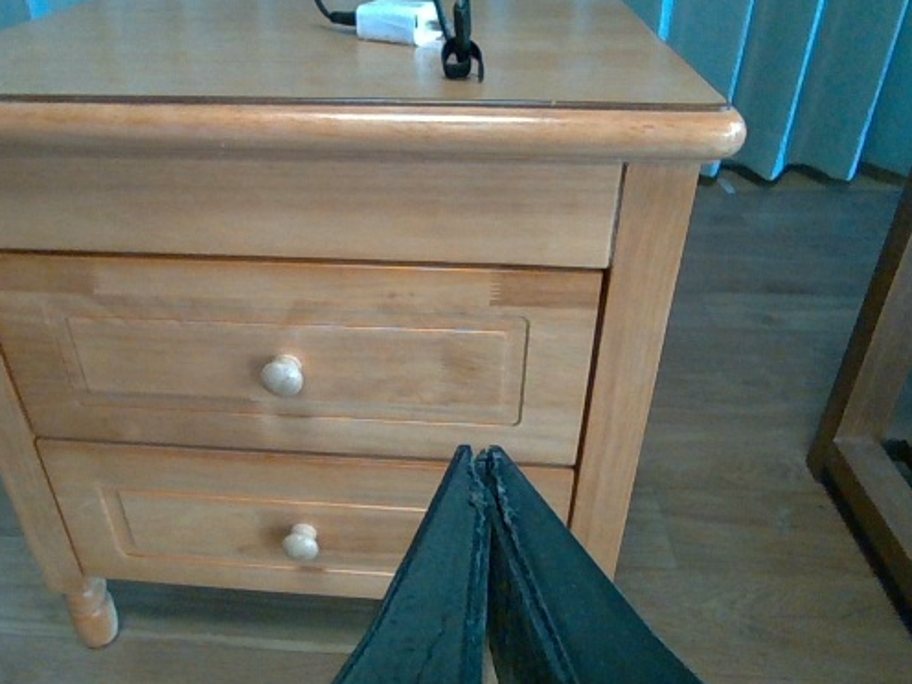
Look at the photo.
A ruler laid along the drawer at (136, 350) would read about 0.366m.
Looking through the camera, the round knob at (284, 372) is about 0.433m away.
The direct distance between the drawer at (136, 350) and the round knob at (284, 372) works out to 0.099m.
